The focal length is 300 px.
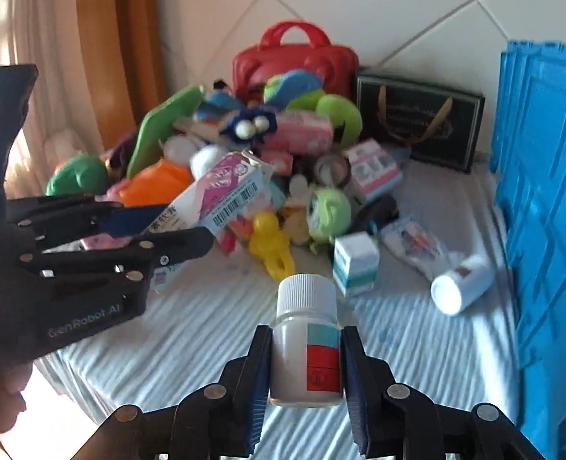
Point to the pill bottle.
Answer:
(308, 347)

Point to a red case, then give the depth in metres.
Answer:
[296,61], 0.564 metres

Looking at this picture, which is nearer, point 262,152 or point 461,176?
point 262,152

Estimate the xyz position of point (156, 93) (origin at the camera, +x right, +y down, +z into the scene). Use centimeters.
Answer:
(-46.9, -50.9, 95.4)

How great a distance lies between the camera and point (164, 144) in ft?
1.301

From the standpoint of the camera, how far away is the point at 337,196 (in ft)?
1.114

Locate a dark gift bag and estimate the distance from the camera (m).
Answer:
(419, 124), 0.538 m

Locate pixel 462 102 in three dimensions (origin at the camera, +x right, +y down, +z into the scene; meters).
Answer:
(0.339, -0.258, 0.466)

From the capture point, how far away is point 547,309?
14.6cm

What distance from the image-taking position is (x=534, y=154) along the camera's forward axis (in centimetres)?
20.8

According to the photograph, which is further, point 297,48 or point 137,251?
point 297,48

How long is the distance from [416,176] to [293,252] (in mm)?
314

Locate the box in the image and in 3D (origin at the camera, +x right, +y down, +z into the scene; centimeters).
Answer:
(221, 197), at (-3.6, -1.9, 17.1)

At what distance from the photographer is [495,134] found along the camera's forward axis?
39.3cm

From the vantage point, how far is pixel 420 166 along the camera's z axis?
56.7 cm

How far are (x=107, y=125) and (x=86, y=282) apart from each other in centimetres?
130.5

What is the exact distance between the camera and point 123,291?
0.099m

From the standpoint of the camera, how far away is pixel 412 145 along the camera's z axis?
0.570 meters

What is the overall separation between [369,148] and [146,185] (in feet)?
1.104

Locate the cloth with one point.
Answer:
(216, 328)

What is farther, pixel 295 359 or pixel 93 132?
pixel 93 132

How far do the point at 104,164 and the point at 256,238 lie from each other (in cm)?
28.1
